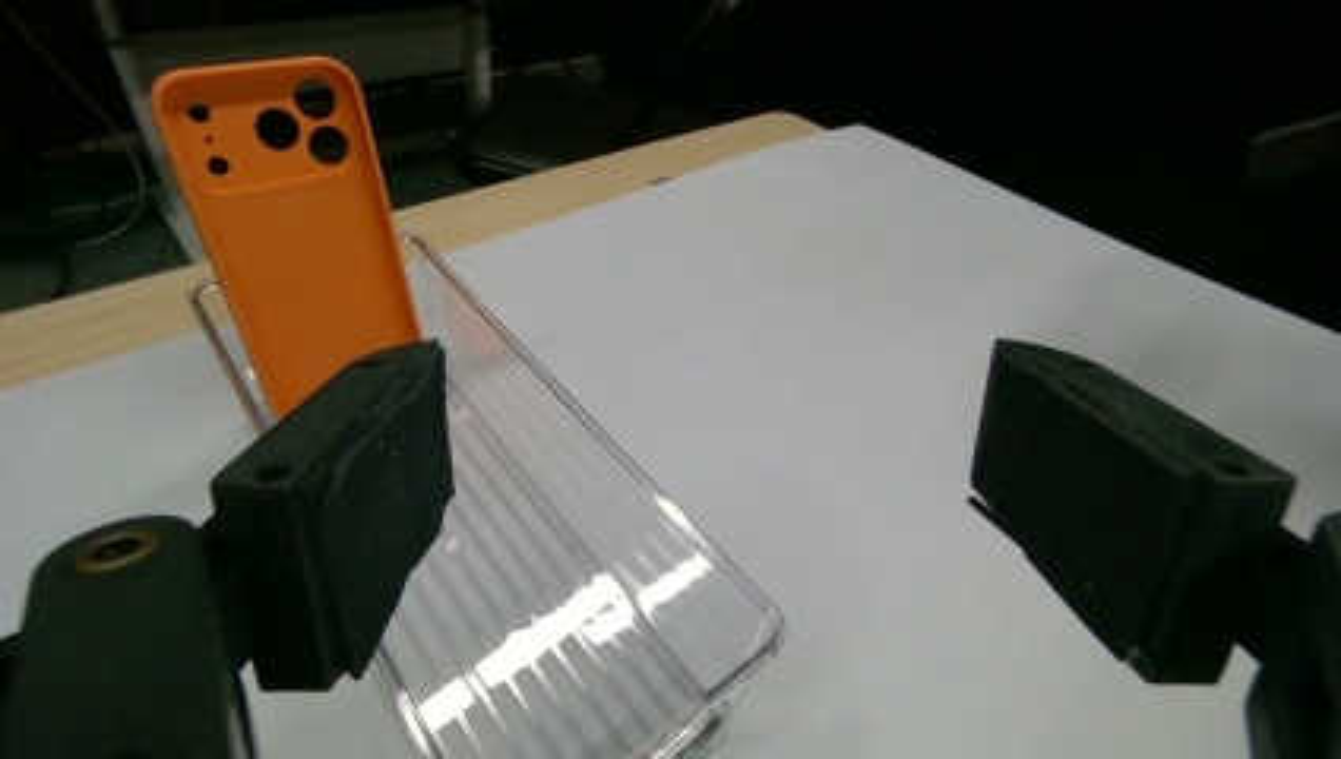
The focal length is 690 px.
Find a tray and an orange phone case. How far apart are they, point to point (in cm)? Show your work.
Tray: at (583, 634), depth ≈ 26.7 cm
Orange phone case: at (248, 109), depth ≈ 27.0 cm
Difference across the image ≈ 24.6 cm
Depth difference = 27.0 - 26.7 = 0.3 cm
Total distance = sqrt(difference across the image^2 + depth difference^2) = sqrt(24.6^2 + 0.3^2) = 24.6 cm
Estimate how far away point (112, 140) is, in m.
1.552
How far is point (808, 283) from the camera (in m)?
0.476
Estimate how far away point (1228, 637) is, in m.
0.071
